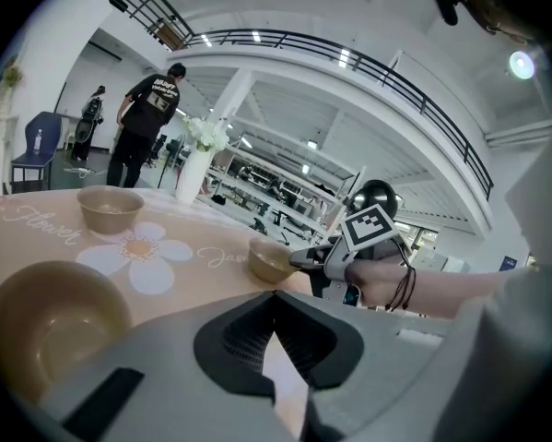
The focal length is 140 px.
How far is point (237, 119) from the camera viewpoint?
163.8 centimetres

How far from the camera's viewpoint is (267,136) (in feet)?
6.62

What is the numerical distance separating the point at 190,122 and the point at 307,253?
434 millimetres

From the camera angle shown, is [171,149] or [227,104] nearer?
[227,104]

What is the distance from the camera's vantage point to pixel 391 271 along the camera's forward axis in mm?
129

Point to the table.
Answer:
(45, 236)

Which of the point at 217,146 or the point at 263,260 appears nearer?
the point at 263,260

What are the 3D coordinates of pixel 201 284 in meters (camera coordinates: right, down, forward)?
(-0.107, 0.092, 0.176)

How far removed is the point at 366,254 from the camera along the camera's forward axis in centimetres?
16.5

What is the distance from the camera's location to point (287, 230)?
2.43 meters

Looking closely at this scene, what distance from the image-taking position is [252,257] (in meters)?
0.26

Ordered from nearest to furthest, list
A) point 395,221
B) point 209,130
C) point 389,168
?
point 209,130, point 389,168, point 395,221

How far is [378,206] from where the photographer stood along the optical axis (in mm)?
172

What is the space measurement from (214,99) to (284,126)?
88.70 inches

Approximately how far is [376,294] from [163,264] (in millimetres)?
286

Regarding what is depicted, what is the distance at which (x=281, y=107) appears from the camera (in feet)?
8.26

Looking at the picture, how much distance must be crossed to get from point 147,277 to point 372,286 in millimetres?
278

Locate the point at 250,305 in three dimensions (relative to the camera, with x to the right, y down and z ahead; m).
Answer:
(-0.016, 0.053, 0.078)
